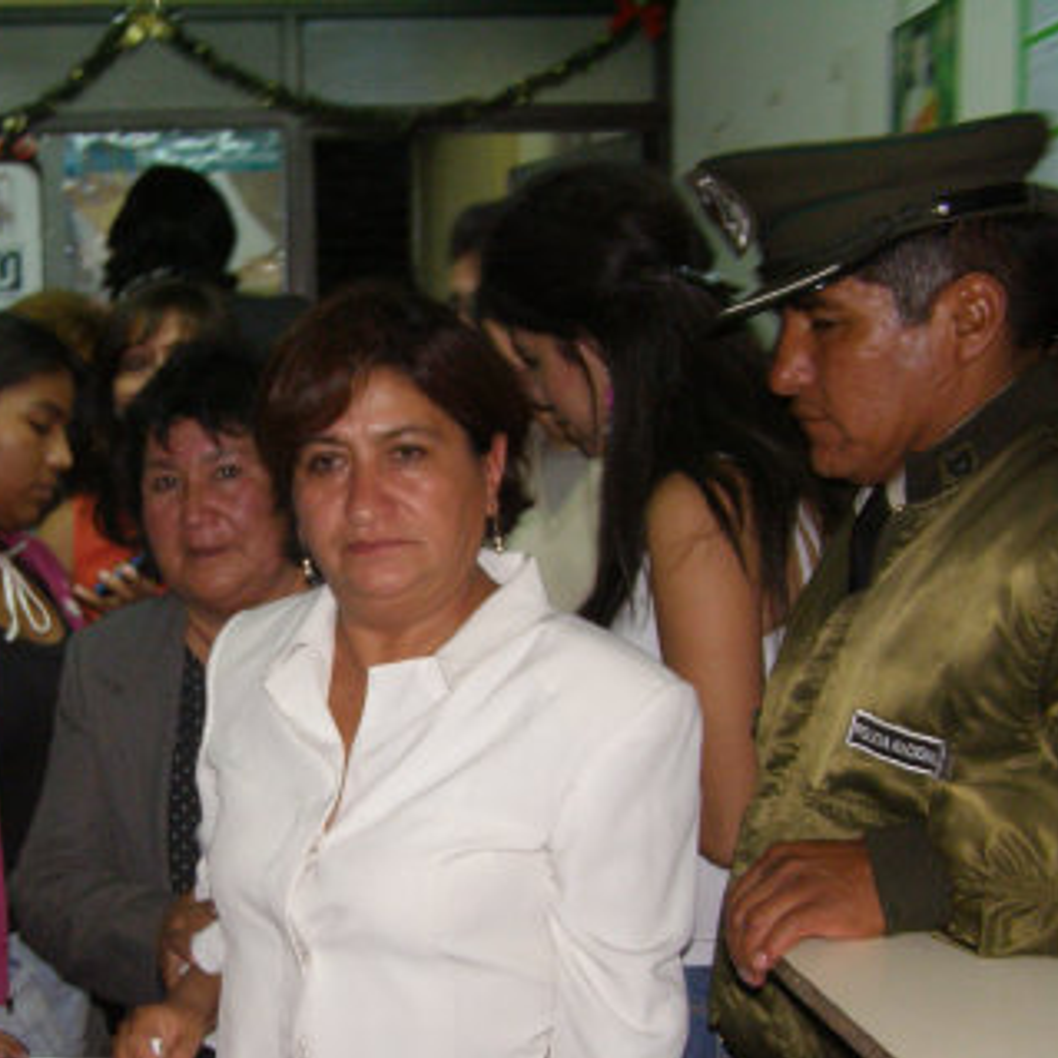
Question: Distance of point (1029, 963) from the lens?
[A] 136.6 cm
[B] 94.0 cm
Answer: [A] 136.6 cm

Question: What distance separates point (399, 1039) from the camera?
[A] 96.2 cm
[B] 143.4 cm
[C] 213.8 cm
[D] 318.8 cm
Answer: [B] 143.4 cm

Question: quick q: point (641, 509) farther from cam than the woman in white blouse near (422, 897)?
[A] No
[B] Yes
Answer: [B] Yes

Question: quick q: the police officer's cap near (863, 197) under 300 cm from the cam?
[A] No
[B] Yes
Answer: [B] Yes

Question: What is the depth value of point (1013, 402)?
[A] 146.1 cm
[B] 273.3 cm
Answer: [A] 146.1 cm

